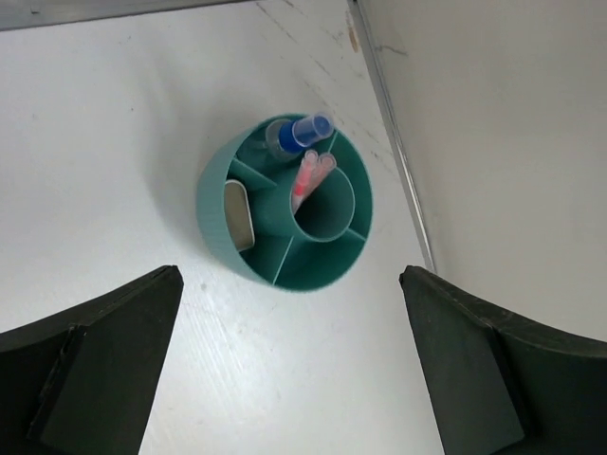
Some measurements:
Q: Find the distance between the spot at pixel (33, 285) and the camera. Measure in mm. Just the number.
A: 286
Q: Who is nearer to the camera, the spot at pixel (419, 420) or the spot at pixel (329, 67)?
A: spot at pixel (329, 67)
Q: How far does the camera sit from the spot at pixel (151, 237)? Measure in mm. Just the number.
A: 333
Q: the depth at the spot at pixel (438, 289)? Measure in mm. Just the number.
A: 113
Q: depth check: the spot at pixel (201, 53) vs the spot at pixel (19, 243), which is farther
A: spot at pixel (201, 53)
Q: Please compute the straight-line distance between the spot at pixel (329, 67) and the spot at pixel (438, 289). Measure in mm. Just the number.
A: 388
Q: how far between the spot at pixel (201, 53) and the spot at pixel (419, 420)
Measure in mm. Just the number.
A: 548
